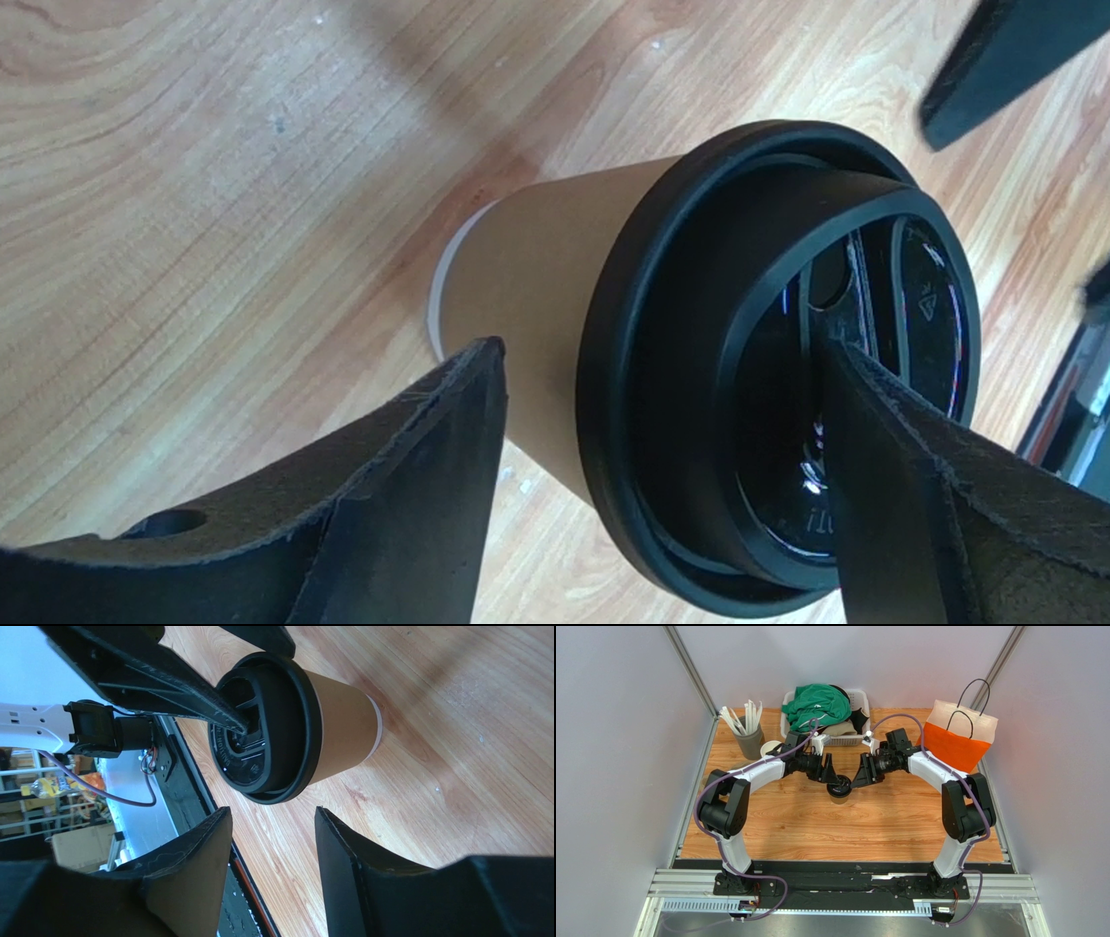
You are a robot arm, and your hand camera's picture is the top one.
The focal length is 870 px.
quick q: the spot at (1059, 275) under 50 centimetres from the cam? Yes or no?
yes

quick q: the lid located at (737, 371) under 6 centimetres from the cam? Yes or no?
no

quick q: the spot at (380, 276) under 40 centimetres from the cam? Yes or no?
yes

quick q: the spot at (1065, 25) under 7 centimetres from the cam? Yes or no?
no

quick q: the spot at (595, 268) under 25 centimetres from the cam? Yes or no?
yes

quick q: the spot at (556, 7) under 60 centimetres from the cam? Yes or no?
yes

